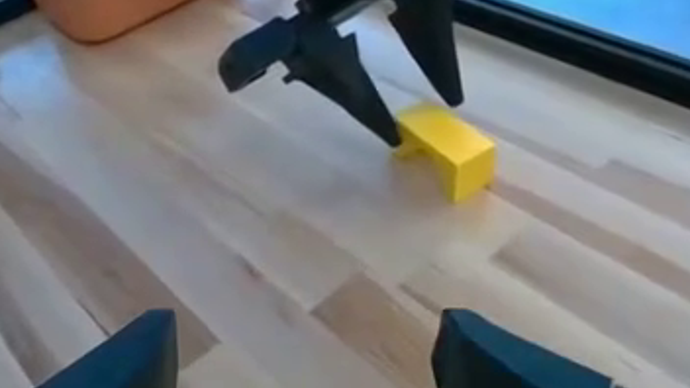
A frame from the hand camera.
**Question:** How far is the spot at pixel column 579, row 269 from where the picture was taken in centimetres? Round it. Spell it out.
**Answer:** Thirty-five centimetres.

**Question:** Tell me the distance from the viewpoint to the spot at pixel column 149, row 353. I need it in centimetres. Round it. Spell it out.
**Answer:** Eight centimetres.

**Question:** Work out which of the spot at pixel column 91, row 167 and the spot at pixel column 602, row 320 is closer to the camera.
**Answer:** The spot at pixel column 602, row 320.

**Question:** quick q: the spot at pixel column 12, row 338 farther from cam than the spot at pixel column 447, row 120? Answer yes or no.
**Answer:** No.

